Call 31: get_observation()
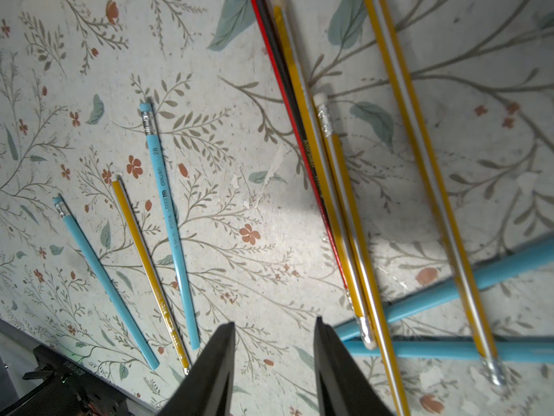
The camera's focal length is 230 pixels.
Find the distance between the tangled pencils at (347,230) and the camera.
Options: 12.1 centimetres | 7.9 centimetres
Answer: 12.1 centimetres
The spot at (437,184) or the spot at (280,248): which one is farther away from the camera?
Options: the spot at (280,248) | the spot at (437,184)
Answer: the spot at (280,248)
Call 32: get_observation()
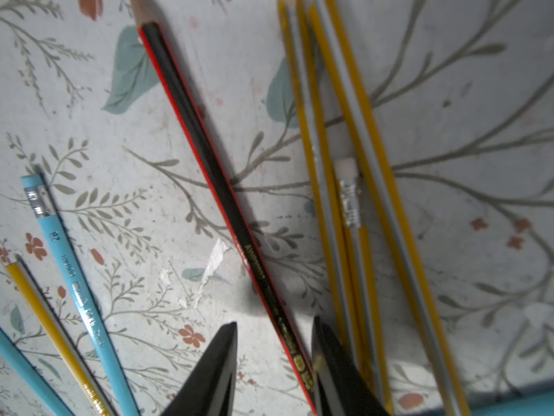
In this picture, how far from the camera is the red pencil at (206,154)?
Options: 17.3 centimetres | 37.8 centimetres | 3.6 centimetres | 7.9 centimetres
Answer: 7.9 centimetres
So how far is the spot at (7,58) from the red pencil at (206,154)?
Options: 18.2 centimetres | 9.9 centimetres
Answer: 9.9 centimetres
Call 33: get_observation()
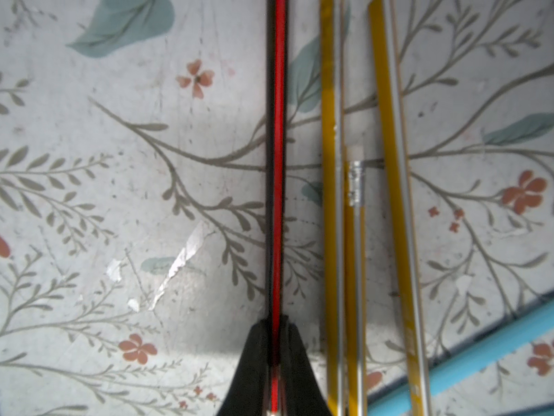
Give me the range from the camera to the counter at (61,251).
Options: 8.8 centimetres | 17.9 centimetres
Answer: 8.8 centimetres
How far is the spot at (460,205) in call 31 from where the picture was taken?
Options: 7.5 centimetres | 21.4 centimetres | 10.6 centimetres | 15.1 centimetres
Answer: 10.6 centimetres
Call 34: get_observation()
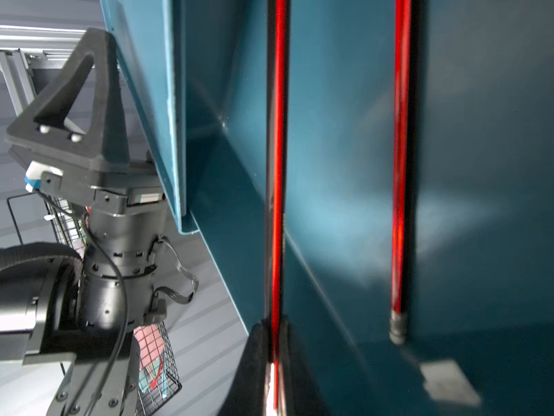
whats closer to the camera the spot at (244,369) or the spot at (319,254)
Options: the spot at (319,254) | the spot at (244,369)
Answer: the spot at (244,369)
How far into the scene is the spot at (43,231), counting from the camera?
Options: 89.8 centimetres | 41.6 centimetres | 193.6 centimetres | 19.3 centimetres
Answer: 41.6 centimetres
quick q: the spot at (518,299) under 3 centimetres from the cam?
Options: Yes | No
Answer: No
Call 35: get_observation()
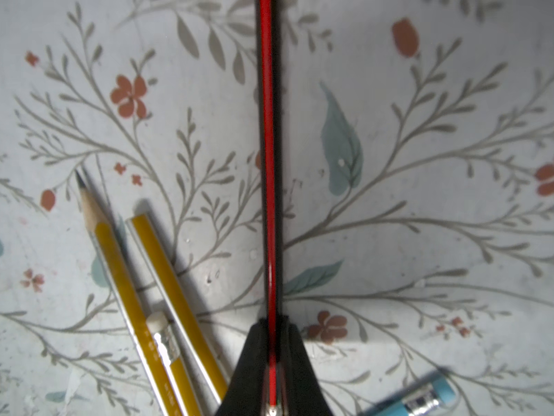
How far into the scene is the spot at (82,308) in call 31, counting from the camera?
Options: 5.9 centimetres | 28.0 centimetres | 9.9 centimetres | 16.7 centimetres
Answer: 28.0 centimetres
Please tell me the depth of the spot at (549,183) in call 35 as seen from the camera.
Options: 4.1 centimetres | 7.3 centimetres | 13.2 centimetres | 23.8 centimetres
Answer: 7.3 centimetres
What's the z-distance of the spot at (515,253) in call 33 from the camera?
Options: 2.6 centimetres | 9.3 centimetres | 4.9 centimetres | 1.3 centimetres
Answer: 9.3 centimetres
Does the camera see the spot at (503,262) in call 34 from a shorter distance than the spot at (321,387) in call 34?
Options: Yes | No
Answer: Yes
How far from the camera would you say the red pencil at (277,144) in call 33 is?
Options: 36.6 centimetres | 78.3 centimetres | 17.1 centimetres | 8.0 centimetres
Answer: 8.0 centimetres
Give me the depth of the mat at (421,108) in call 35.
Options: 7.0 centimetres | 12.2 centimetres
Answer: 7.0 centimetres
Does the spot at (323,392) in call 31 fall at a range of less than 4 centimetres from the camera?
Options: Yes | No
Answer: No
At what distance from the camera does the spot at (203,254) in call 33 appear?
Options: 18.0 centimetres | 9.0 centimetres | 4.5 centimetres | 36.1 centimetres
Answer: 9.0 centimetres
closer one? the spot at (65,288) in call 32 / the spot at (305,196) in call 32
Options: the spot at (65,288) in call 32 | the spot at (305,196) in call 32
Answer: the spot at (305,196) in call 32
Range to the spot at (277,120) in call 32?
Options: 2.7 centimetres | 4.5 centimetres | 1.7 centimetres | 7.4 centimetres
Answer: 7.4 centimetres
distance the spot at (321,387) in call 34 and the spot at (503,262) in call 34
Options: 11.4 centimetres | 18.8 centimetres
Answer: 11.4 centimetres
